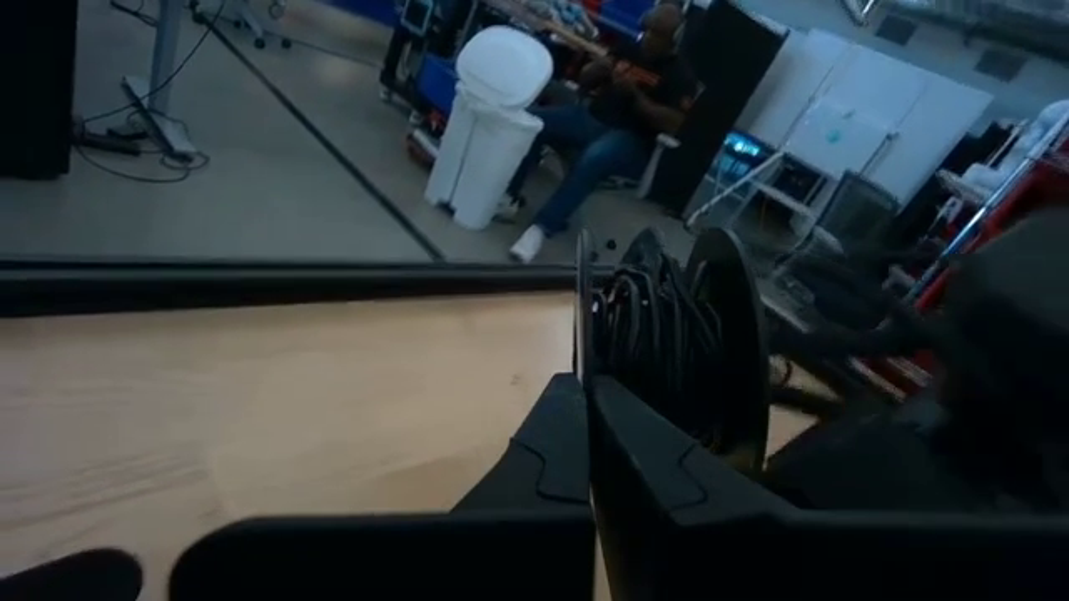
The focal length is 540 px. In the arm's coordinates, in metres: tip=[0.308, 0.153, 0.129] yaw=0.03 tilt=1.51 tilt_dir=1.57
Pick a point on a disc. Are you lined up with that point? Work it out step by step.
Disc: at (720, 341)
Spot straight below the gripper: below the picture
Offset right in the picture ≈ 0.027 m
Offset up in the picture ≈ 0.019 m
Picture right, in the arm's axes = (cos(yaw), sin(yaw)) = (cos(0.03), sin(0.03)) = (1.000, 0.030)
Picture up, in the arm's axes = (-sin(yaw), cos(yaw)) = (-0.030, 1.000)
Move = offset right × picture right + offset up × picture up = 0.027 × (1.000, 0.030) + 0.019 × (-0.030, 1.000) = (0.026, 0.020) m
Target = tip + move = (0.308, 0.153) + (0.026, 0.020) = (0.334, 0.173) m
Distance to move = √(0.026² + 0.020²) = 0.033 m
Lined up (within 0.02 m)? 0.033 ≥ 0.02, so no
